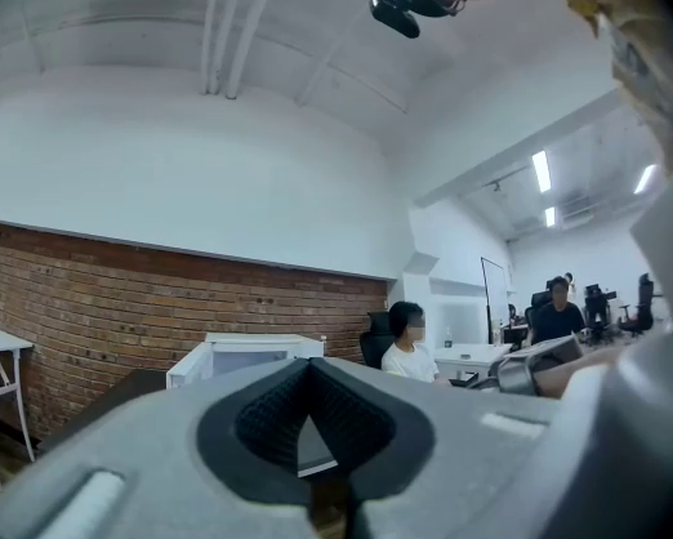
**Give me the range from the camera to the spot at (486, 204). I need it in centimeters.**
338 centimeters.

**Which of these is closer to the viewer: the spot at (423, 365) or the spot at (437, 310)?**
The spot at (423, 365).

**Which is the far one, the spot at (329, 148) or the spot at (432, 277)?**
The spot at (432, 277).

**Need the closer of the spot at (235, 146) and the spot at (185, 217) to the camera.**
The spot at (185, 217).

